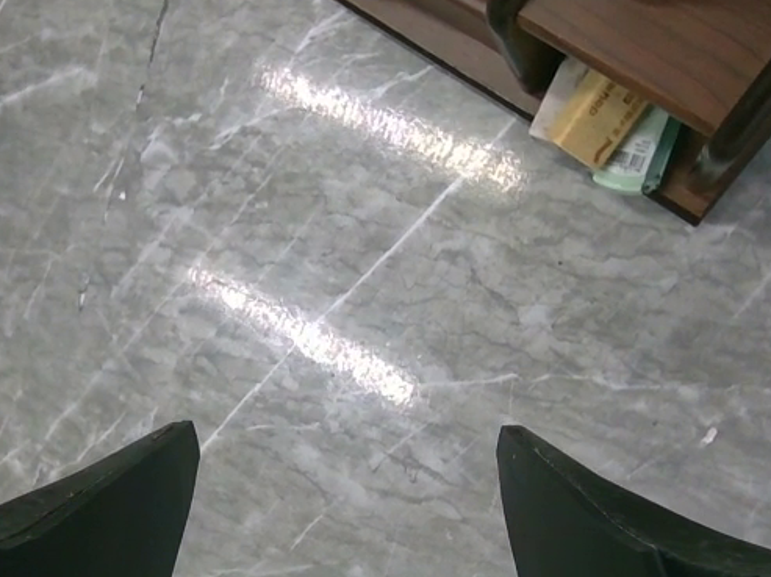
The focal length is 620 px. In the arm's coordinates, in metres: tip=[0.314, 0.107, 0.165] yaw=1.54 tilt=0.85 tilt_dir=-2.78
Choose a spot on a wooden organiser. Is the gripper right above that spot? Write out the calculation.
Wooden organiser: pixel (726, 58)
Where the gripper would land: (485, 368)
Gap right in the image ≈ 0.084 m
Gap up in the image ≈ 0.098 m
Image right, in the arm's axes = (cos(yaw), sin(yaw)) = (cos(1.54), sin(1.54)) = (0.031, 1.000)
Image up, in the arm's axes = (-sin(yaw), cos(yaw)) = (-1.000, 0.031)
Move = gap right * image right + gap up * image up = 0.084 * (0.031, 1.000) + 0.098 * (-1.000, 0.031) = (-0.095, 0.087) m
Target = tip + move = (0.314, 0.107) + (-0.095, 0.087) = (0.219, 0.194) m
Length of the move = sqrt((-0.095)^2 + 0.087^2) = 0.129 m
Lined up (within 0.02 m)? 0.129 >= 0.02, so no
